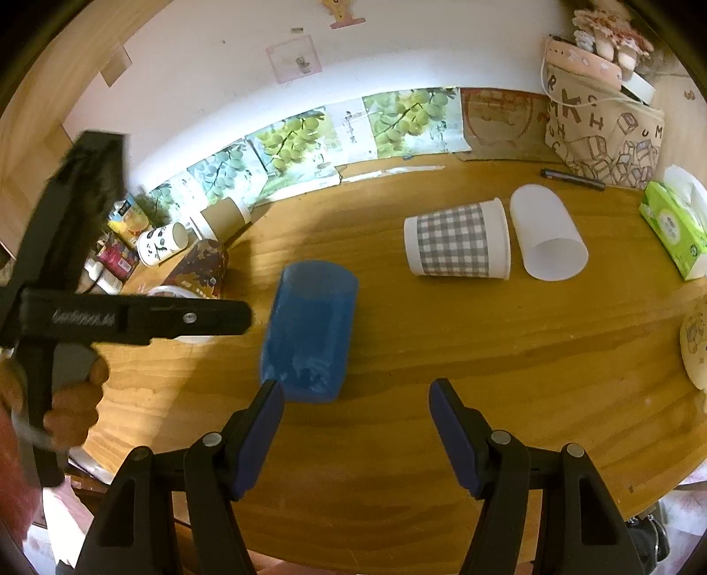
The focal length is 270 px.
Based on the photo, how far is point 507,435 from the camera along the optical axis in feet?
0.240

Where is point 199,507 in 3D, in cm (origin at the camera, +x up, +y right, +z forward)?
(-4.8, -3.9, 4.6)

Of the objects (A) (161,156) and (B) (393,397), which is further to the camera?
(A) (161,156)

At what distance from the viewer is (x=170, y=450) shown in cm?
21.7

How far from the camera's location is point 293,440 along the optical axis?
0.200 m

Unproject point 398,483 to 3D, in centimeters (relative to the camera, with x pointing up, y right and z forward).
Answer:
(-12.1, 2.9, 16.5)

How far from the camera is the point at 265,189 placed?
1.419 ft

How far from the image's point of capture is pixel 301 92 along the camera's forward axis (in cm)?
31.7

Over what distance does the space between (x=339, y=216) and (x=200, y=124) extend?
0.334 meters

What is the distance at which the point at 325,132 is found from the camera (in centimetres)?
38.3

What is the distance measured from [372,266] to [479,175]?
0.213m

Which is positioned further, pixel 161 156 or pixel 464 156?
pixel 161 156

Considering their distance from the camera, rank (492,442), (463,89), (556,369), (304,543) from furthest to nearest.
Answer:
1. (463,89)
2. (556,369)
3. (304,543)
4. (492,442)

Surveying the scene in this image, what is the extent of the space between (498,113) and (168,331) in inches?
20.16

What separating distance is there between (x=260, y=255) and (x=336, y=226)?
0.105 meters

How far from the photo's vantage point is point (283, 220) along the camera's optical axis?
1.191 feet

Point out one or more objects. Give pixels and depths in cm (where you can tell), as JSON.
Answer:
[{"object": "pen", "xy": [572, 179], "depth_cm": 26.5}, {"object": "translucent white cup", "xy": [548, 239], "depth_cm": 17.4}, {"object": "printed bag", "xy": [601, 133]}, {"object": "green tissue pack", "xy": [674, 230]}, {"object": "checked paper cup", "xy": [458, 247], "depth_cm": 19.7}]

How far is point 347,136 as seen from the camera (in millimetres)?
392
